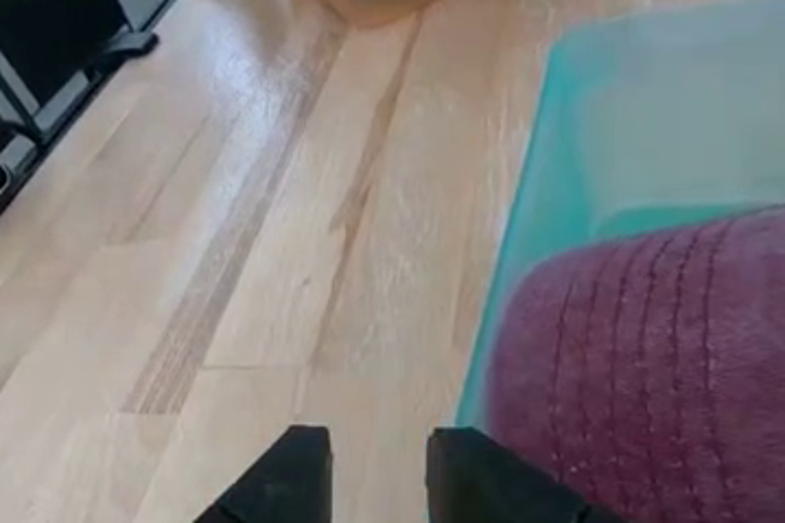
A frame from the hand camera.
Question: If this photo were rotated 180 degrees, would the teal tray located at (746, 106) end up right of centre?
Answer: no

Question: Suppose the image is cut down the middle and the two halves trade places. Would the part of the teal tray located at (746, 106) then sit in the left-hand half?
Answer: yes

